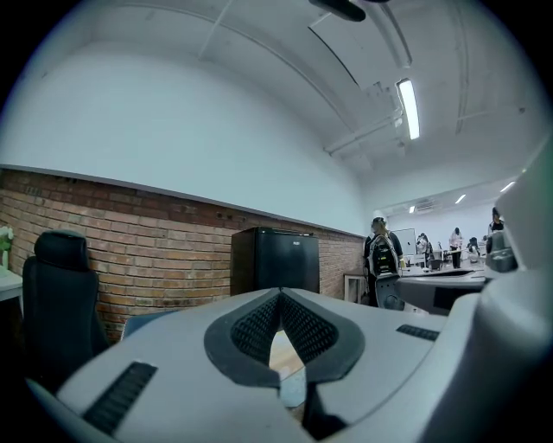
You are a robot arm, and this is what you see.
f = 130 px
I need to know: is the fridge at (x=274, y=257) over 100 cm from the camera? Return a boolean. False
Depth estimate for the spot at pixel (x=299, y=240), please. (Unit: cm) 68
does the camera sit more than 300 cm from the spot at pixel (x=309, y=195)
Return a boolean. False
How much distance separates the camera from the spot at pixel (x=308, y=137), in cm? 176
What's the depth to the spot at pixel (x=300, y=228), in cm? 145
